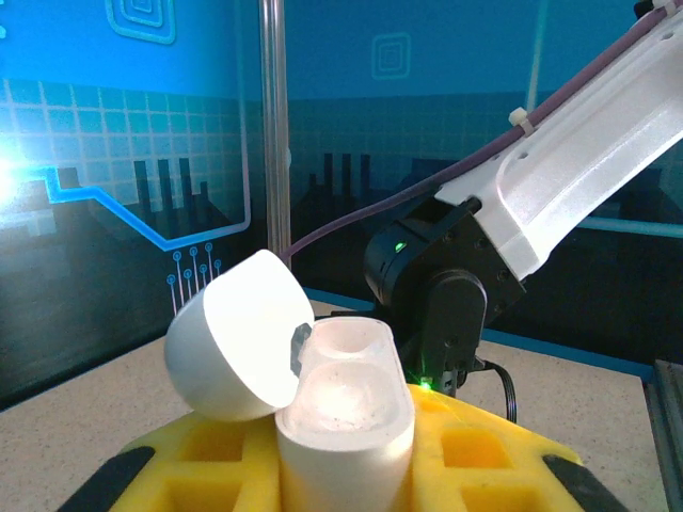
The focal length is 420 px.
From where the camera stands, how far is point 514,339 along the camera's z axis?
2.403 ft

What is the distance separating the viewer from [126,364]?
626 millimetres

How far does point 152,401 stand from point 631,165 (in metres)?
0.567

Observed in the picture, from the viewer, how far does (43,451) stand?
0.452m

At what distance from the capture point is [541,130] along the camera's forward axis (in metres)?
0.224

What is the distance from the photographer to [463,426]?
0.226 feet

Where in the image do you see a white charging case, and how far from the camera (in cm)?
(347,427), 6.1 cm

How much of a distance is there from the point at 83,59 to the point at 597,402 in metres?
0.836

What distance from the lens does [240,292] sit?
70mm

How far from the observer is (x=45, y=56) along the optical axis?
530 millimetres

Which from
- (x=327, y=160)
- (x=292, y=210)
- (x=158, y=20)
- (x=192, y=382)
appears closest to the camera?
(x=192, y=382)

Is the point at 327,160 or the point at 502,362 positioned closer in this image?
the point at 502,362

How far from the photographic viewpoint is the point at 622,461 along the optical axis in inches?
17.42

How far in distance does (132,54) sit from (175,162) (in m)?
0.173

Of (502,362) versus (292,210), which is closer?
(502,362)

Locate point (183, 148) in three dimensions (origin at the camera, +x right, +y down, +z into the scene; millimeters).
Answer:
(-278, -187, 725)

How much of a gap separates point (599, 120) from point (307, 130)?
715mm

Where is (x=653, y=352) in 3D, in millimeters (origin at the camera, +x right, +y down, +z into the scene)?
(486, 151, 639)
